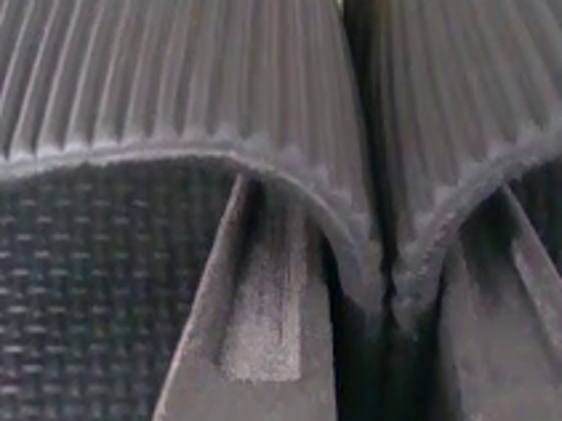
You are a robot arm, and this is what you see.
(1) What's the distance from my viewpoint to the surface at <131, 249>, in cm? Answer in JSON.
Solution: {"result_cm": 14.5}
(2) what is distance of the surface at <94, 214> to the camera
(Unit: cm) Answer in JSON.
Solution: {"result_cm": 14.6}
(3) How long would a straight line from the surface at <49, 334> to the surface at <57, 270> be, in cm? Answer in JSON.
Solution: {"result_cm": 1.1}
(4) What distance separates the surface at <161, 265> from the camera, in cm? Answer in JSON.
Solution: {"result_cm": 14.4}
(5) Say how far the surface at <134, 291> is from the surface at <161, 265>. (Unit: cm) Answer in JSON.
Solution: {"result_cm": 0.6}
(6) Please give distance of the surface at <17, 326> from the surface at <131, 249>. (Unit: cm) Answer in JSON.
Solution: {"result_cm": 2.2}
